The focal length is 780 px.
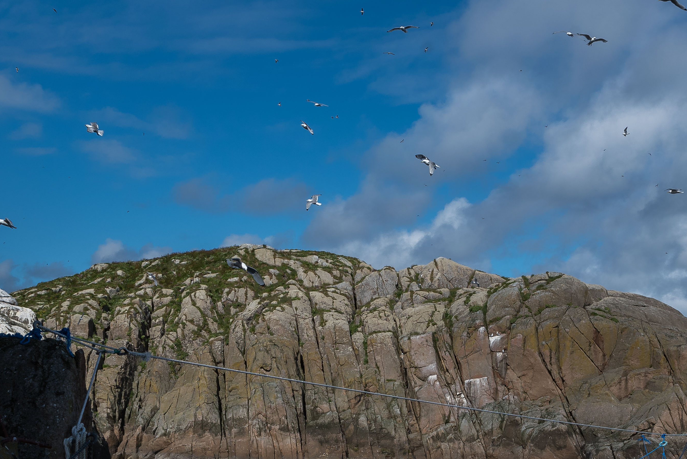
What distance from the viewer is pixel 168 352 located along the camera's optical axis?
269ft

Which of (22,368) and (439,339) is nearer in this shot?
(22,368)

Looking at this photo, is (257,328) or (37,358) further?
(257,328)

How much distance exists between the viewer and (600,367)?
202 ft

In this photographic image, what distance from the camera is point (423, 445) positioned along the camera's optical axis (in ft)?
217

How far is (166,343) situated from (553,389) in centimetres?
3998

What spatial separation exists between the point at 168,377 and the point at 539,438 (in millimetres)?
36439

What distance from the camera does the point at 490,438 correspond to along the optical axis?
6285 cm

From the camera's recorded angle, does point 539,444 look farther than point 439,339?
No

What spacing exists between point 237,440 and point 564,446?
98.8 ft

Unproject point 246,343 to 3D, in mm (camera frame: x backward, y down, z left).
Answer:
(-78287, 11291, 9199)

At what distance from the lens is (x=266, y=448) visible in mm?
71081

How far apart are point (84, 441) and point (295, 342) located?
6246 centimetres

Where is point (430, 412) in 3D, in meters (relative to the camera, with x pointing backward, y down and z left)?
(-67.67, 16.16, -7.86)

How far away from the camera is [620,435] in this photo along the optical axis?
177ft

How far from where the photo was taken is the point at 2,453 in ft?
41.7

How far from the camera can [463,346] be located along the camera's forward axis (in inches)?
2724

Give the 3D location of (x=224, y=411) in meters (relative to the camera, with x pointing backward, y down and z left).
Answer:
(-73.86, 16.96, 10.69)

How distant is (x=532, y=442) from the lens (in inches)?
2372

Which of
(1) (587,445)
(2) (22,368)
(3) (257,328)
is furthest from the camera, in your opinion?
(3) (257,328)

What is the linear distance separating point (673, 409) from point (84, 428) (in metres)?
48.4

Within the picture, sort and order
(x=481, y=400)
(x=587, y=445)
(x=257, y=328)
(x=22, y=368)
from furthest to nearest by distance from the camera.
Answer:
(x=257, y=328)
(x=481, y=400)
(x=587, y=445)
(x=22, y=368)

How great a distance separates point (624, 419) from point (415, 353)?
70.5 feet
